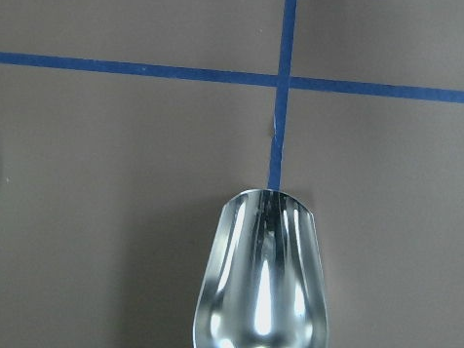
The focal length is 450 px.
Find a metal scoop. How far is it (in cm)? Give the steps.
Location: (262, 289)
Opposite edges: (207, 268), (321, 268)
Apparent span = 321 - 207 = 114 px
Actual span ≈ 8.9 cm
Depth = focal length × actual span / apparent span = 450 × 8.9 / 114 = 35.1 cm
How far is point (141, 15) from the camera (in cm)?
38.8
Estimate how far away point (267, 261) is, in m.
0.348
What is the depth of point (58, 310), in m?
0.374
